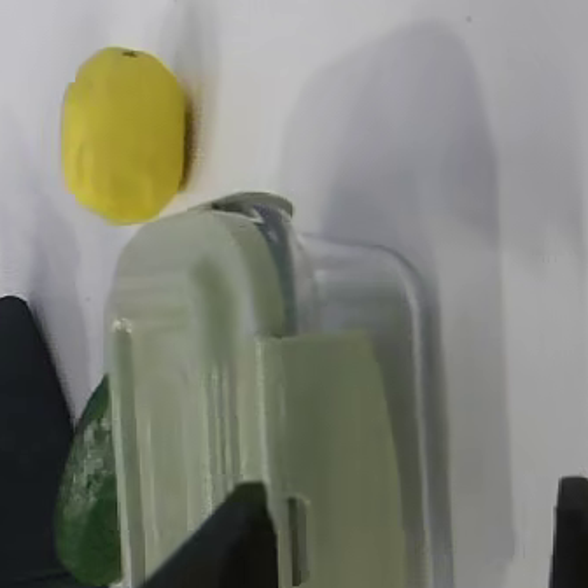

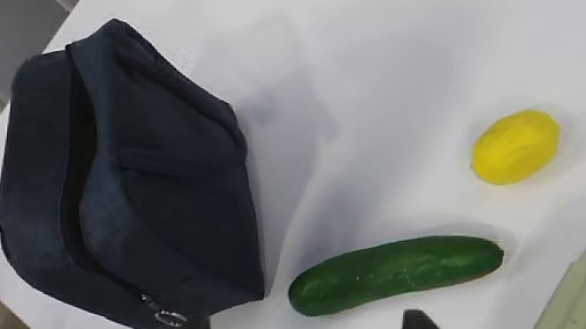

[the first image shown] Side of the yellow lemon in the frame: left.
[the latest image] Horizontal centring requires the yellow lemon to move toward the left.
